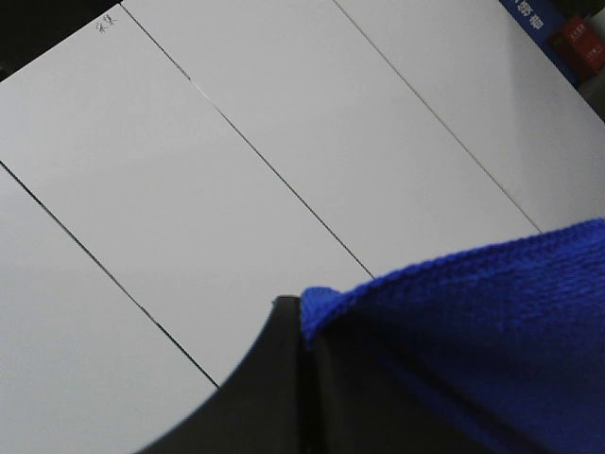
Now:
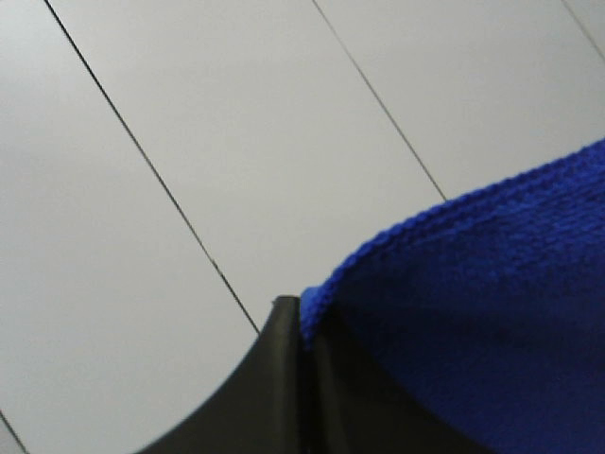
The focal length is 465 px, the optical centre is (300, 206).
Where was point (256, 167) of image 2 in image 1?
[179, 237]
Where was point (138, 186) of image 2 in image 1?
[81, 273]
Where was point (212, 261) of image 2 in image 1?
[156, 322]
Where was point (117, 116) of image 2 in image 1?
[52, 218]
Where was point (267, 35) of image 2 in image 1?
[169, 128]
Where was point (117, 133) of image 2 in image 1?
[54, 232]
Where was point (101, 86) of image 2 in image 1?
[32, 194]
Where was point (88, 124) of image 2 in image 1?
[26, 229]
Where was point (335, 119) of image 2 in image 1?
[237, 187]
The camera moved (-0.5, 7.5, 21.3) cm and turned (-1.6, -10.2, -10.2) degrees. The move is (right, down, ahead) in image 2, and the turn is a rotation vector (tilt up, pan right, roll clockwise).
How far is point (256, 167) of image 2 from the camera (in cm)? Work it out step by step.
In image 1: (179, 237)
Lens distortion: small
With the camera's turn undone = (179, 237) rotated by (1.6, 10.2, 10.2) degrees = (262, 209)
Shift in y = 209 - 167 = 42 px
Pixels from centre = 209 - 206 = 3 px
Depth = (focal length * move down - pixels from centre * move ahead) / shift = (465 * 7.5 - 3 * 21.3) / 42 = (3487.5 - 63.9) / 42 = 3423.6 / 42 = 81.5 cm
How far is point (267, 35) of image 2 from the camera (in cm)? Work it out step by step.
In image 1: (169, 128)
Lens distortion: small
With the camera's turn undone = (169, 128) rotated by (1.6, 10.2, 10.2) degrees = (270, 103)
Shift in y = 103 - 35 = 68 px
Pixels from centre = 103 - 206 = -103 px
Depth = (focal length * move down - pixels from centre * move ahead) / shift = (465 * 7.5 - (-103) * 21.3) / 68 = (3487.5 - (-2193.9)) / 68 = 5681.4 / 68 = 83.5 cm
